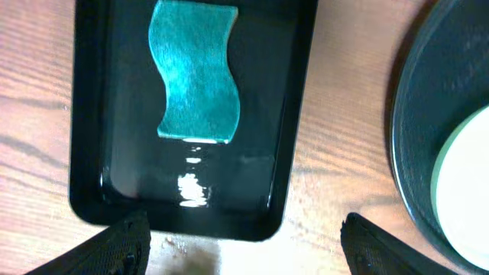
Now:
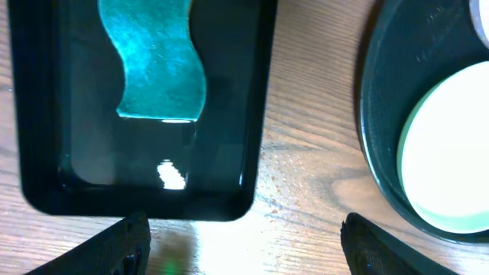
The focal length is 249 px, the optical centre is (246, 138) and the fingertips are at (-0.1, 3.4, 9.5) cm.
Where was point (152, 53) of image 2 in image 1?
[193, 78]
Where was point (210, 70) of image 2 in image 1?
[244, 95]
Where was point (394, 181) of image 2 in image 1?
[428, 211]
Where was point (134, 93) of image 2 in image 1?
[173, 114]
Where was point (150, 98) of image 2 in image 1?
[187, 120]
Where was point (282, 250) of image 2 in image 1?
out of view
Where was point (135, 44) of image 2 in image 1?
[178, 70]
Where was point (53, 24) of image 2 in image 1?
[107, 53]
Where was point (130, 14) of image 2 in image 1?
[175, 42]
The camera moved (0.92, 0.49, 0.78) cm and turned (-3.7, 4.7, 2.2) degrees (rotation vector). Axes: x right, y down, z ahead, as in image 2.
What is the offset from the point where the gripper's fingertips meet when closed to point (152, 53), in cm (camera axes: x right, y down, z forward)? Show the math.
Match in image 1: (193, 78)
Lens distortion: small
With the camera's turn undone = (193, 78) rotated by (3.7, -4.7, -2.2) degrees = (167, 62)
Disparity in x = 167 - 152 = 15 px
Pixels from centre = 167 - 246 = -79 px
Depth = (focal length * move right - pixels from centre * move ahead) / disparity = (249 * 0.92 - (-79) * 0.78) / 15 = (229.08 - (-61.62)) / 15 = 290.7 / 15 = 19.4 cm
Right of the camera = (x - centre x) * depth / focal length = (152 - 246) * 19.4 / 249 = -7.3 cm
Down from the camera = (y - centre y) * depth / focal length = (53 - 138) * 19.4 / 249 = -6.6 cm
Offset = (right, down, depth) - fingertips = (-7.3, -6.6, 19.4) - (-0.1, 3.4, 9.5) = (-7.2, -10.0, 9.9) cm
If I closed now, would that point be between the fingertips? no
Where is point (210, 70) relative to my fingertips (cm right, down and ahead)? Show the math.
Match in image 1: (244, 95)
Lens distortion: small
With the camera's turn undone = (244, 95) rotated by (3.7, -4.7, -2.2) degrees = (221, 79)
Disparity in x = 221 - 210 = 11 px
Pixels from centre = 221 - 246 = -25 px
Depth = (focal length * move right - pixels from centre * move ahead) / disparity = (249 * 0.92 - (-25) * 0.78) / 11 = (229.08 - (-19.5)) / 11 = 248.58 / 11 = 22.6 cm
Right of the camera = (x - centre x) * depth / focal length = (210 - 246) * 22.6 / 249 = -3.3 cm
Down from the camera = (y - centre y) * depth / focal length = (70 - 138) * 22.6 / 249 = -6.2 cm
Offset = (right, down, depth) - fingertips = (-3.3, -6.2, 22.6) - (-0.1, 3.4, 9.5) = (-3.2, -9.6, 13.1) cm
If I closed now, would that point be between the fingertips? no
